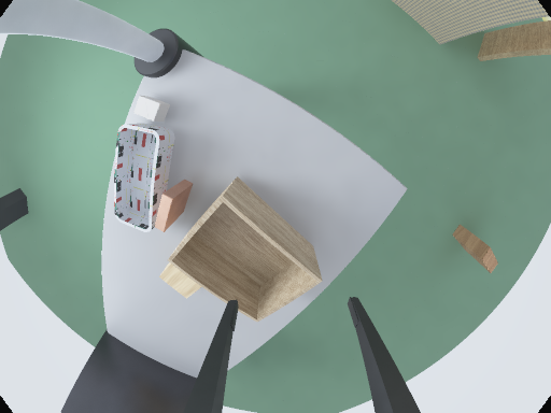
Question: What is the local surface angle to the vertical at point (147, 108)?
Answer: 90 degrees.

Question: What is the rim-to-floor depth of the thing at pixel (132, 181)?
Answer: 4.4cm.

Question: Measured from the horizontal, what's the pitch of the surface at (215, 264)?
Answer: 90 degrees.

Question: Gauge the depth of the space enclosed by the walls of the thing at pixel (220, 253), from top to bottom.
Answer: 9.2cm.

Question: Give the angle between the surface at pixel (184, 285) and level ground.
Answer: 0 degrees.

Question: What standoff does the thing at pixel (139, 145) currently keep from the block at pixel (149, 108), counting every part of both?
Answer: 1.0cm.

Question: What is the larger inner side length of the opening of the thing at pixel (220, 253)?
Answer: 17.5cm.

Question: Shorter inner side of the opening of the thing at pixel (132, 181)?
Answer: 7.7cm.

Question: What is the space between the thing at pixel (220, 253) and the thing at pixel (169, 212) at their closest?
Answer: 3.0cm.

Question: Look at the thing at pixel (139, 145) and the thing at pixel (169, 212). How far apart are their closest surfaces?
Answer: 2.2cm.

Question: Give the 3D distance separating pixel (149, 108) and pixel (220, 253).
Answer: 28.7cm.

